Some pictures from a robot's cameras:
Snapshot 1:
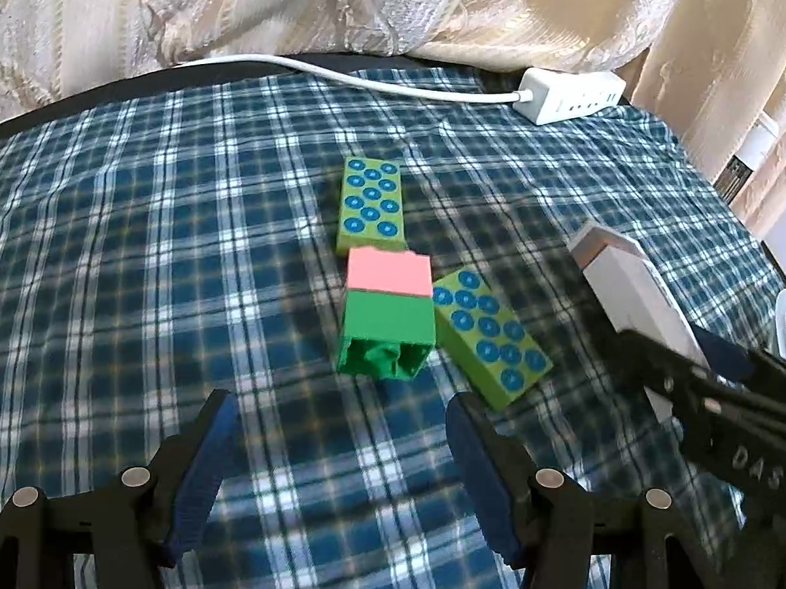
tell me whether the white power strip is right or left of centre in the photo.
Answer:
right
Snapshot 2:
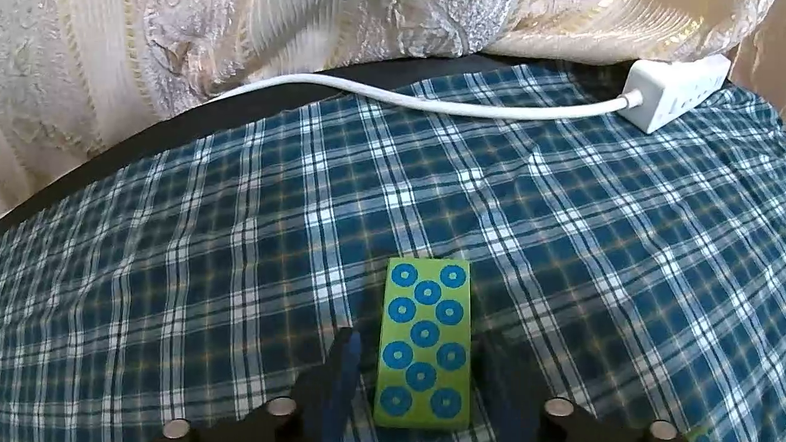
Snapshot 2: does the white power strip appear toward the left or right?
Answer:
right
